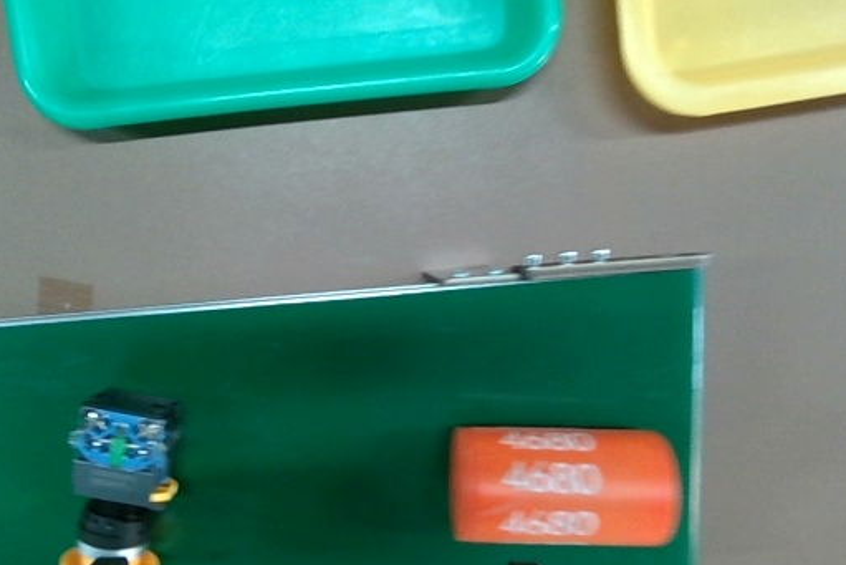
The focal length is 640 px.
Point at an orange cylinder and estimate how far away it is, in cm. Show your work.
Location: (525, 484)
Opposite edges: (450, 483), (680, 489)
Size in the image = √((680 - 450)² + (489 - 483)²) = 230 px
Actual size ≈ 9.5 cm
Distance from the camera = focal length × actual size / size in the image = 640 × 9.5 / 230 = 26.4 cm
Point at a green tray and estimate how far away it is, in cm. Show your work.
Location: (143, 32)
Opposite edges: (10, 37), (557, 37)
Size in the image = 557 - 10 = 547 px
Actual size ≈ 25.2 cm
Distance from the camera = focal length × actual size / size in the image = 640 × 25.2 / 547 = 29.5 cm
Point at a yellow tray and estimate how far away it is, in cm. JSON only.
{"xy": [729, 27], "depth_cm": 30.9}
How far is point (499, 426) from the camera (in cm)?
28.0
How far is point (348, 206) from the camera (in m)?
0.328
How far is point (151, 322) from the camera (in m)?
0.272
